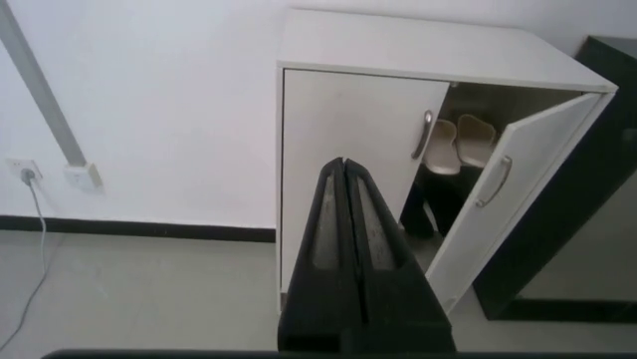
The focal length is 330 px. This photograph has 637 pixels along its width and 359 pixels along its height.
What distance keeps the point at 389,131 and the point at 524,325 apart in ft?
3.361

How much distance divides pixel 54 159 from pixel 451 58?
1.144m

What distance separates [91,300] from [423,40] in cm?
124.2

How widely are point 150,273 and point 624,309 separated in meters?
1.699

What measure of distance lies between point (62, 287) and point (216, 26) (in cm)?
100.1

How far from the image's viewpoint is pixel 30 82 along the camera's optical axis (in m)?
0.820

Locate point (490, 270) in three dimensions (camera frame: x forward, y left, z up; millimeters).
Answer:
(1116, -607, -300)

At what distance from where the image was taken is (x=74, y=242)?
1.193 meters

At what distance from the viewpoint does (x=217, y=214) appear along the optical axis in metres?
1.179

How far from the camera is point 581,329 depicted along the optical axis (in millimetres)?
1157

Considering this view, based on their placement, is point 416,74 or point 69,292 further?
point 69,292

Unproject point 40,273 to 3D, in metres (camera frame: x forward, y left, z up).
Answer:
(1.110, 0.942, -0.307)

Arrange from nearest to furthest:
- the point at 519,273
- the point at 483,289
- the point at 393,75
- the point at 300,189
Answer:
1. the point at 393,75
2. the point at 300,189
3. the point at 519,273
4. the point at 483,289

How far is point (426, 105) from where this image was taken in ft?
1.852

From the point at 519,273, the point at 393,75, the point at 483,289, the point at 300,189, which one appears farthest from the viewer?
the point at 483,289

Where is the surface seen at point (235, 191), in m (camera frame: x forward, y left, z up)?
(1.107, 0.271, -0.027)

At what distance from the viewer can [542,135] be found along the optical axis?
0.556 meters

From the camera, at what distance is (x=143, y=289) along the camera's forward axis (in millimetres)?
1103

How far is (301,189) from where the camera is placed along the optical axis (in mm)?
685

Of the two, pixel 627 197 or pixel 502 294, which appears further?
pixel 502 294

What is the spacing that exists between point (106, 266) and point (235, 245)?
17.55 inches

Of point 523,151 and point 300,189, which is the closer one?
point 523,151

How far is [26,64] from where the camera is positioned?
0.796 metres
